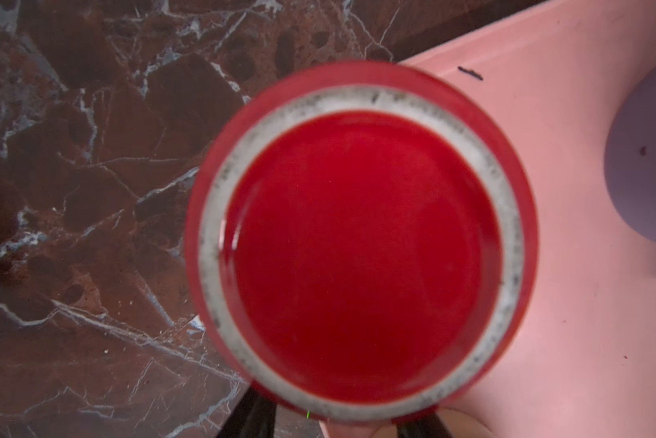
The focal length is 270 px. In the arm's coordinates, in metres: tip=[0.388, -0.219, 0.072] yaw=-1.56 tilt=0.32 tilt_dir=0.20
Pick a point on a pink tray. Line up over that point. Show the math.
Pink tray: at (611, 371)
Where the gripper would land: (342, 309)
Offset right in the image ≈ 0.150 m
Offset up in the image ≈ -0.030 m
Image right, in the arm's axes = (cos(yaw), sin(yaw)) = (cos(-1.56), sin(-1.56)) = (0.011, -1.000)
Image up, in the arm's axes = (-sin(yaw), cos(yaw)) = (1.000, 0.011)
Move = offset right × image right + offset up × image up = 0.150 × (0.011, -1.000) + (-0.030) × (1.000, 0.011) = (-0.028, -0.150) m
Target = tip + move = (0.388, -0.219) + (-0.028, -0.150) = (0.360, -0.369) m
Distance to move = √((-0.028)² + (-0.150)²) = 0.153 m
Lined up to begin with (within 0.02 m)? 0.153 ≥ 0.02, so no
